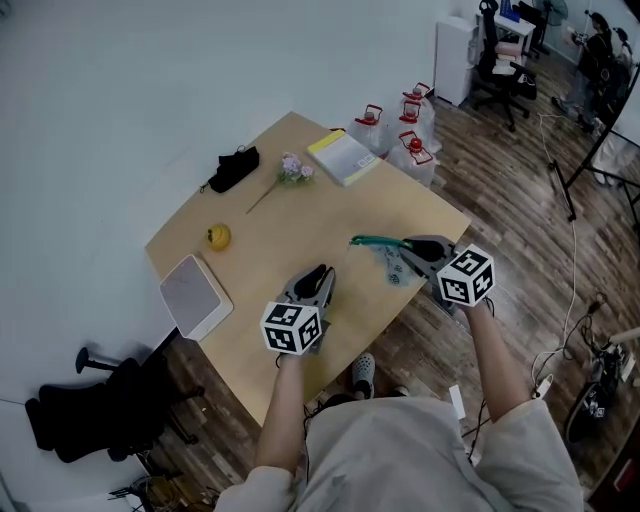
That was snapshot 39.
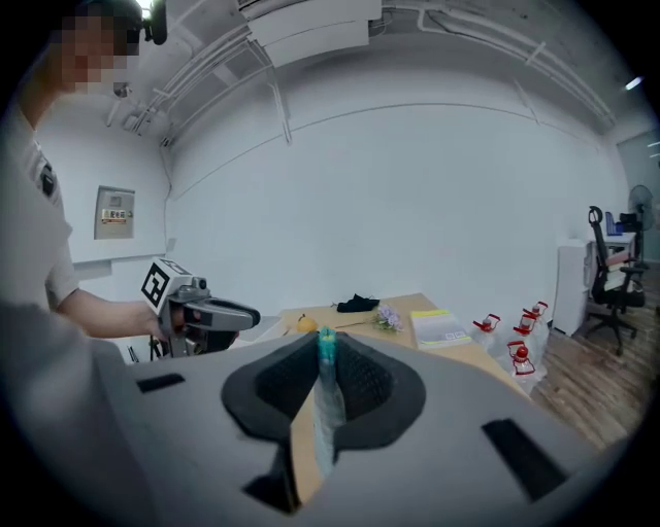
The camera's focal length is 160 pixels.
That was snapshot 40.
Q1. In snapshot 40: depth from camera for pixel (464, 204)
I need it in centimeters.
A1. Pixel (464, 204) is at a depth of 82.5 cm.

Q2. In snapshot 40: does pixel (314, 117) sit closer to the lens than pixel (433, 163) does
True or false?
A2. false

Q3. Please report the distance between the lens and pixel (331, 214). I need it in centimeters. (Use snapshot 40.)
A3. The camera is separated from pixel (331, 214) by 101.7 cm.

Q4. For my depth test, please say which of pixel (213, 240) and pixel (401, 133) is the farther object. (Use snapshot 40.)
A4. Out of pixel (213, 240) and pixel (401, 133), the one further from the camera is pixel (213, 240).

